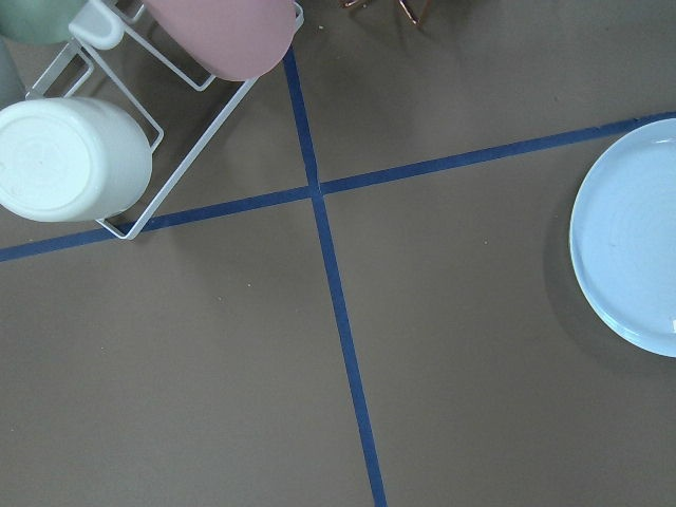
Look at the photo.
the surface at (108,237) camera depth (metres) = 0.388
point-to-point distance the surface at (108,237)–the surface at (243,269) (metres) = 0.110
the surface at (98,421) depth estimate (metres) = 0.388
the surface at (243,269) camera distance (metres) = 0.390
